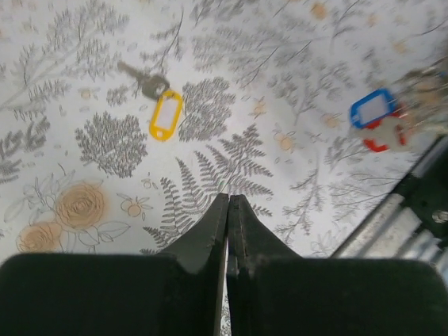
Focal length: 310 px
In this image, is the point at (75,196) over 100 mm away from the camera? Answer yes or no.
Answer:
Yes.
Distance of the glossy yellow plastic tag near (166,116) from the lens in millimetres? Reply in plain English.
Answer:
In camera coordinates, the glossy yellow plastic tag near (166,116) has a depth of 289 mm.
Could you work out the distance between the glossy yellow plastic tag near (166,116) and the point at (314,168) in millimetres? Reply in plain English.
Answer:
Going straight from the glossy yellow plastic tag near (166,116) to the point at (314,168) covers 153 mm.
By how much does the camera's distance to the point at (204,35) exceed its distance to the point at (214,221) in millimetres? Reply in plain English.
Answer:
The extra depth of the point at (204,35) over the point at (214,221) is 208 mm.
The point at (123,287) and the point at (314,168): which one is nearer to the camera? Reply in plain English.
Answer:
In this photo, of the point at (123,287) and the point at (314,168), the one closer to the camera is the point at (123,287).
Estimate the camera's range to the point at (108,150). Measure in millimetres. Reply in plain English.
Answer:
The picture puts the point at (108,150) at a depth of 275 mm.
